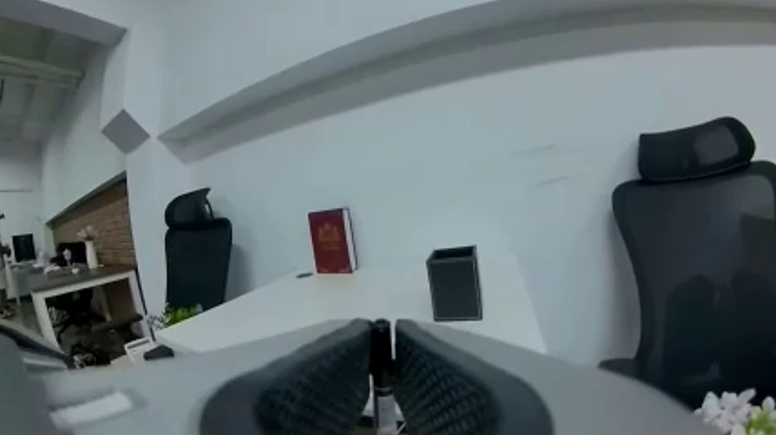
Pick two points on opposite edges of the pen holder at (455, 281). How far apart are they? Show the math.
Actual span: about 8.3 cm
Edge pixels: (430, 286), (479, 282)
Span in the image = sqrt((479 - 430)^2 + (286 - 282)^2) = 49 px
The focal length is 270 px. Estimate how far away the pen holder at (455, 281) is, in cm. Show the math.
Distance = focal length * actual span / span in the image = 270 * 8.3 / 49 = 45.7 cm
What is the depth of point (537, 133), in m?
0.752
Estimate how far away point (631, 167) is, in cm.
65.6
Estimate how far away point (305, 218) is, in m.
1.026
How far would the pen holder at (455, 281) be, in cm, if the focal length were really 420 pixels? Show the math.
Distance = focal length * actual span / span in the image = 420 * 8.3 / 49 = 71.1 cm
